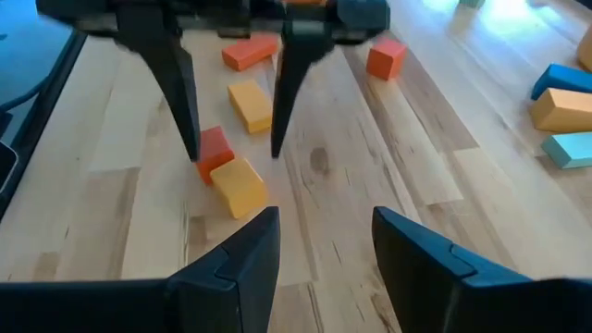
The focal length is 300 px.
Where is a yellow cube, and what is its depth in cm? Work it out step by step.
Location: (239, 184)
Edge pixels: (226, 163), (253, 208)
Span in the image = √((253 - 226)² + (208 - 163)²) = 52 px
Actual span ≈ 4.0 cm
Depth = focal length × actual span / span in the image = 300 × 4.0 / 52 = 23.1 cm
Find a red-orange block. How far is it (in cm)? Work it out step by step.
Location: (387, 52)
Edge pixels: (378, 77), (392, 41)
Span in the image = √((392 - 378)² + (77 - 41)²) = 39 px
Actual span ≈ 4.1 cm
Depth = focal length × actual span / span in the image = 300 × 4.1 / 39 = 31.5 cm
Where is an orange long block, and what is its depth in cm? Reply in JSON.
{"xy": [252, 50], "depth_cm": 34.4}
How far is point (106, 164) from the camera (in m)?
0.26
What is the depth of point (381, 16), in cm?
16.7
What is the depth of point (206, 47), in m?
0.37
